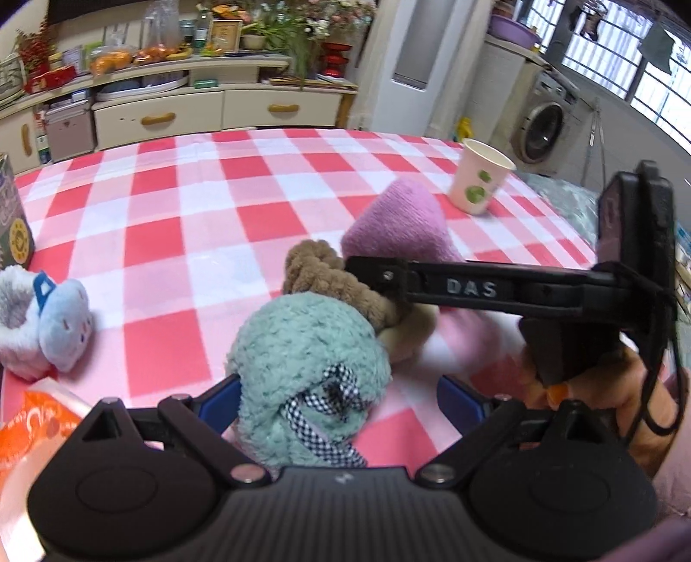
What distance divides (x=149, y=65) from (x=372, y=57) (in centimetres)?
91.5

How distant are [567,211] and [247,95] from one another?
1183mm

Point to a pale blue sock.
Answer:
[48, 320]

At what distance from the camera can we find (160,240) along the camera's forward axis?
0.23 m

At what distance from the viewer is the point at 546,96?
128.0 centimetres

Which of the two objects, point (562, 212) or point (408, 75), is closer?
point (562, 212)

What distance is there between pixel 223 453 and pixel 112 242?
9.36 inches

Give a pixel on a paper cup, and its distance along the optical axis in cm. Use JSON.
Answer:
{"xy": [480, 177], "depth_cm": 32.6}

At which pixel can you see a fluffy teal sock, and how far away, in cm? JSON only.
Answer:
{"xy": [302, 359], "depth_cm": 12.1}

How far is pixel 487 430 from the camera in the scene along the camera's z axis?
0.07 metres

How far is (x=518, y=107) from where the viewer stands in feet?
4.41

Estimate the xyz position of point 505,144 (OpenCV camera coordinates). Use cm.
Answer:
(92.0, -90.9, 151.5)

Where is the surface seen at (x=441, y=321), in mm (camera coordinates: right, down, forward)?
(75, 14, 240)

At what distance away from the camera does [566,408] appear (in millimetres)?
78

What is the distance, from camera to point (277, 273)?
0.23 meters

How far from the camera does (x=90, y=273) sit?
191 mm

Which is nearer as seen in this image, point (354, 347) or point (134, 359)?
point (354, 347)

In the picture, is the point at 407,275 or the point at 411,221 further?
the point at 411,221

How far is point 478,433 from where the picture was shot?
2.90 inches

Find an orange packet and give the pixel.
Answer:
(39, 428)

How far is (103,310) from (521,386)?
308 millimetres
